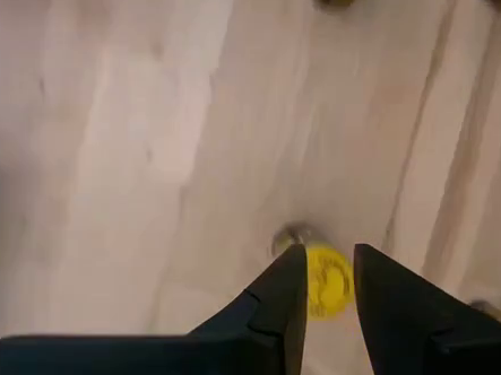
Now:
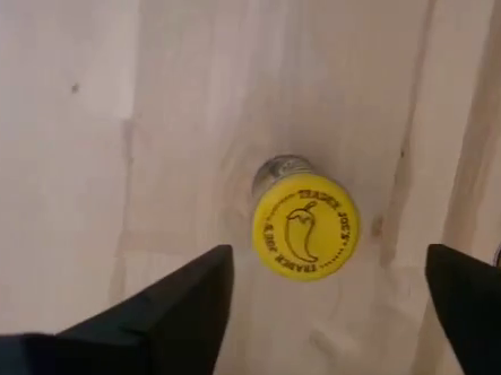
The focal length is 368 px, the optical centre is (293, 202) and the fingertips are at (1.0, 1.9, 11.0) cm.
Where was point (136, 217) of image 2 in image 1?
[177, 262]
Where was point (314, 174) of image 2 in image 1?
[326, 245]
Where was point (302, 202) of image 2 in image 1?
[320, 267]
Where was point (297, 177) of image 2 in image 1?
[317, 248]
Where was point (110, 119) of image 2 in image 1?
[172, 181]
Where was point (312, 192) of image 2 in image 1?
[327, 260]
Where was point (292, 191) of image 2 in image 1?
[315, 258]
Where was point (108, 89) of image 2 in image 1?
[173, 159]
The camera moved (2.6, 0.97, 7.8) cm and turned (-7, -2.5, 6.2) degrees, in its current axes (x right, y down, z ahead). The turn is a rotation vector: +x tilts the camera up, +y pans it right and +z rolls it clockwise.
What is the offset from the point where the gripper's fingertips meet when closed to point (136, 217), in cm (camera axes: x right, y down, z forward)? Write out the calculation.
In image 1: (177, 262)
Lens distortion: small
Corrected for the turn = (177, 262) rotated by (7, 2.5, -6.2) degrees = (200, 227)
Disparity in x = 200 - 136 = 64 px
Pixels from centre = 200 - 293 = -93 px
Depth = (focal length * move right - pixels from centre * move ahead) / disparity = (368 * 2.6 - (-93) * 7.8) / 64 = (956.8 - (-725.4)) / 64 = 1682.2 / 64 = 26.3 cm
Right of the camera = (x - centre x) * depth / focal length = (136 - 293) * 26.3 / 368 = -11.2 cm
Down from the camera = (y - centre y) * depth / focal length = (217 - 202) * 26.3 / 368 = 1.1 cm
From the fingertips = (right, down, depth) - fingertips = (-11.2, 1.1, 26.3) - (1.0, 1.9, 11.0) = (-12.2, -0.8, 15.3) cm
Would closing now pinch that exact spot? no
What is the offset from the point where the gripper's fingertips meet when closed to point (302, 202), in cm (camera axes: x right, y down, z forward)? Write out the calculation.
In image 1: (320, 267)
Lens distortion: small
Corrected for the turn = (320, 267) rotated by (7, 2.5, -6.2) degrees = (340, 218)
Disparity in x = 340 - 302 = 38 px
Pixels from centre = 340 - 293 = 47 px
Depth = (focal length * move right - pixels from centre * move ahead) / disparity = (368 * 2.6 - 47 * 7.8) / 38 = (956.8 - 366.6) / 38 = 590.2 / 38 = 15.5 cm
Right of the camera = (x - centre x) * depth / focal length = (302 - 293) * 15.5 / 368 = 0.4 cm
Down from the camera = (y - centre y) * depth / focal length = (202 - 202) * 15.5 / 368 = 0.0 cm
From the fingertips = (right, down, depth) - fingertips = (0.4, 0.0, 15.5) - (1.0, 1.9, 11.0) = (-0.6, -1.9, 4.5) cm
Would closing now pinch that exact spot? no
